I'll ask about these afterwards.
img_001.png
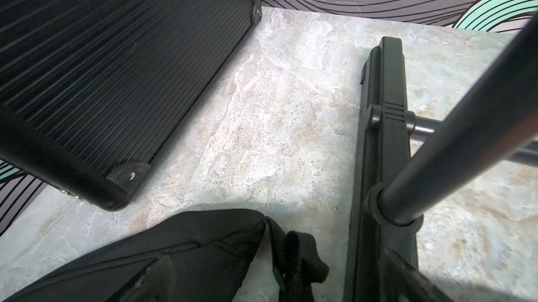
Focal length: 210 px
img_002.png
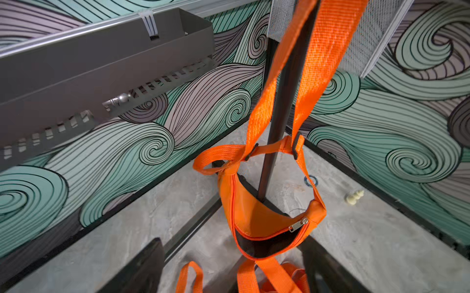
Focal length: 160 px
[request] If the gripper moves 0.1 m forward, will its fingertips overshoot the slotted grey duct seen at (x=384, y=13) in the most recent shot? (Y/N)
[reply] N
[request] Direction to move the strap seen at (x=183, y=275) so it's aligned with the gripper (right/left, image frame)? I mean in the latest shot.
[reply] Right
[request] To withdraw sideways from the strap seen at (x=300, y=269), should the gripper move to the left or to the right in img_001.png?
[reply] Left
